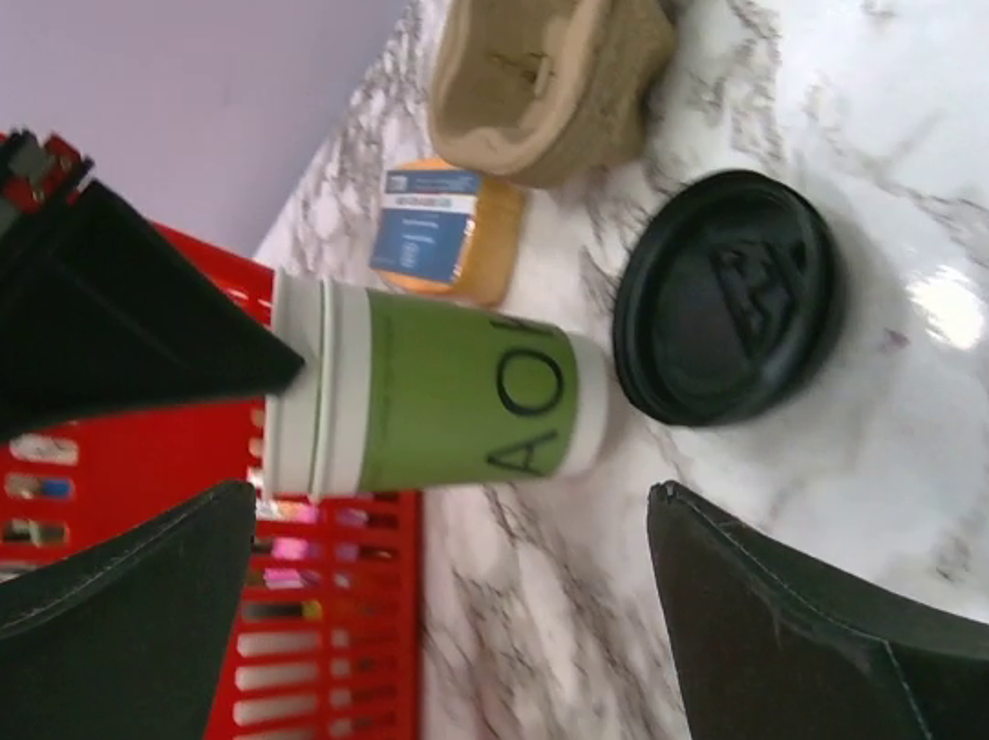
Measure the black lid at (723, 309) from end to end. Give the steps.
Actual span ≈ 9.0 cm
Opposite edges: (655, 417), (798, 193)
Apparent span = √((798 − 655)² + (417 − 193)²) = 266 px
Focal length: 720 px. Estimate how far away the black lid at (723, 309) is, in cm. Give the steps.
Depth = focal length × actual span ÷ apparent span = 720 × 9.0 ÷ 266 = 24.4 cm
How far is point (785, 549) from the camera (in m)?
0.11
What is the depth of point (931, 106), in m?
0.23
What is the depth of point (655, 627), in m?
0.28
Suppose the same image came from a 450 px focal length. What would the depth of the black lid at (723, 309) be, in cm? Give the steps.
Depth = focal length × actual span ÷ apparent span = 450 × 9.0 ÷ 266 = 15.2 cm
